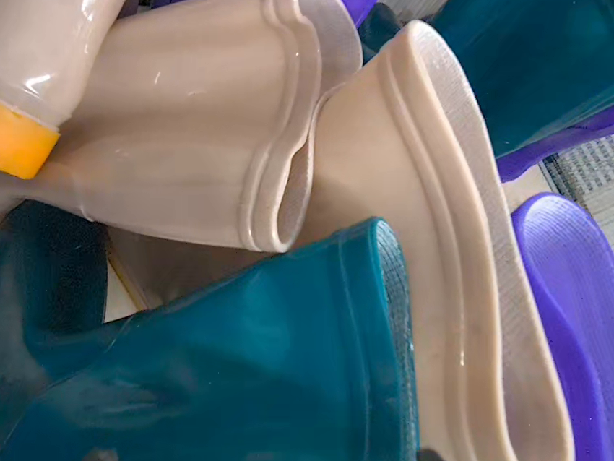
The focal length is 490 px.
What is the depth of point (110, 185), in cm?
24.6
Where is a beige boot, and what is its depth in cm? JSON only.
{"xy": [182, 154], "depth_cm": 23.2}
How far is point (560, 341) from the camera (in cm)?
17.1
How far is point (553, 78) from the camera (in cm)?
39.4
